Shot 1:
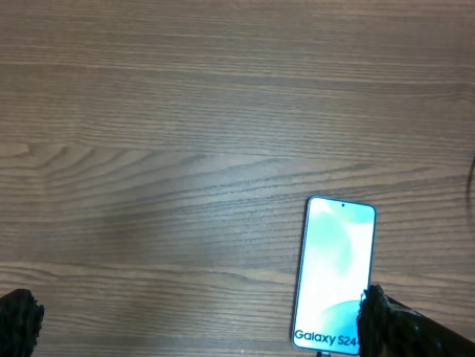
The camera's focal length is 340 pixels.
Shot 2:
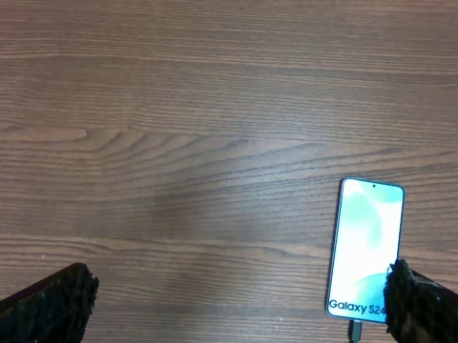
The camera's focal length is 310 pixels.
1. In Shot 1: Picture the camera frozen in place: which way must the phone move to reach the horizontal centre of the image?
left
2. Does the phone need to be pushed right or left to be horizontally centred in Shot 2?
left
